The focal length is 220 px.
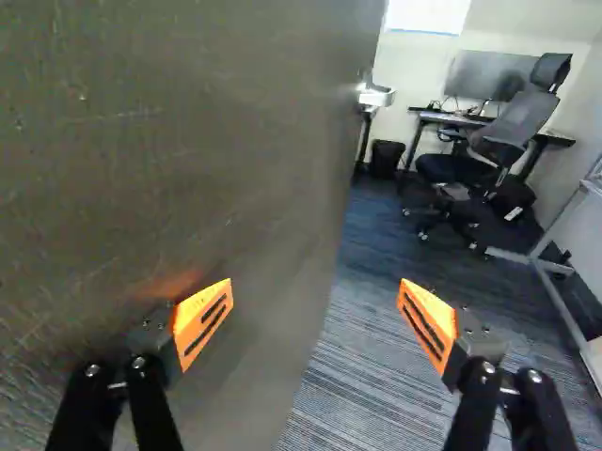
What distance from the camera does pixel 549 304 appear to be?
1309 millimetres

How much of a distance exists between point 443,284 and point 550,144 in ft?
6.406

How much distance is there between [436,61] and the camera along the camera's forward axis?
2177 millimetres

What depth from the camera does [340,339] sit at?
1.067m

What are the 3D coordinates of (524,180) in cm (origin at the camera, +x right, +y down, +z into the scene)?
(224.9, -55.5, 230.1)

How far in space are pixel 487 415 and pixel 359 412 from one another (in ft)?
3.214

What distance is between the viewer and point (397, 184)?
264.4 cm

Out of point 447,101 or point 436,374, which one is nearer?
point 436,374

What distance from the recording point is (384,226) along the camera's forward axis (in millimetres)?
1894

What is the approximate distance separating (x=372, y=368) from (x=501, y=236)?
174.7 cm

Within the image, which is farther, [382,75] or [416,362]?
[382,75]

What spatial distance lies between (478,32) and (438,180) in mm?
1627

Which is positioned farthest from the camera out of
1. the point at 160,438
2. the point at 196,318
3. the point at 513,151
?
the point at 513,151

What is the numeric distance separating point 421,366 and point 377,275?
21.73 inches

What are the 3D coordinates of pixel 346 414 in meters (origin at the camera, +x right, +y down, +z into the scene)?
(0.140, 0.680, 0.832)

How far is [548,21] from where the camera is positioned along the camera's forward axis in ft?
5.781

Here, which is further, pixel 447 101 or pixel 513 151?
pixel 447 101

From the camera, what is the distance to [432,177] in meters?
1.601

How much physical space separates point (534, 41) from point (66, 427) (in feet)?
10.672

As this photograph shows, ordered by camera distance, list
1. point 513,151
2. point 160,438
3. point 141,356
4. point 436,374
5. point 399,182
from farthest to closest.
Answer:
point 399,182 > point 513,151 > point 436,374 > point 141,356 > point 160,438

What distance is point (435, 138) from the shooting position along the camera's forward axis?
2505 millimetres

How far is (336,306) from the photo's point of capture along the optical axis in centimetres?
121.6

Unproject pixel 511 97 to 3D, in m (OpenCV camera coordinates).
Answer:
(1.871, -1.267, 2.024)
